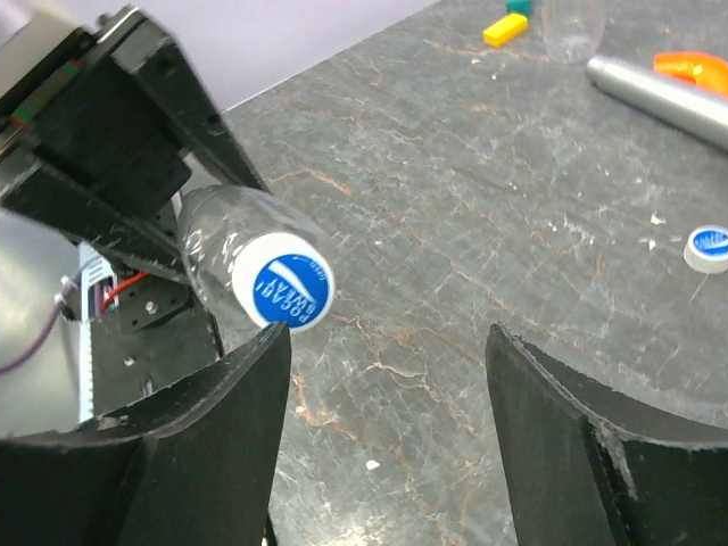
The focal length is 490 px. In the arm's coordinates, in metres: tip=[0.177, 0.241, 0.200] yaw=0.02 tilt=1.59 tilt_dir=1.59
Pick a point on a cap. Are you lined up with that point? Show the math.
Cap: at (282, 280)
Where the gripper would land if it went straight down: (469, 503)
Gap right in the picture ≈ -0.030 m
Gap up in the picture ≈ 0.014 m
Picture right, in the arm's axes = (cos(yaw), sin(yaw)) = (cos(0.02), sin(0.02)) = (1.000, 0.020)
Picture up, in the arm's axes = (-sin(yaw), cos(yaw)) = (-0.020, 1.000)
Move = gap right × picture right + gap up × picture up = -0.030 × (1.000, 0.020) + 0.014 × (-0.020, 1.000) = (-0.030, 0.013) m
Target = tip + move = (0.177, 0.241) + (-0.030, 0.013) = (0.147, 0.254) m
Distance to move = √((-0.030)² + 0.013²) = 0.033 m
Lined up (within 0.02 m)? 0.033 ≥ 0.02, so no
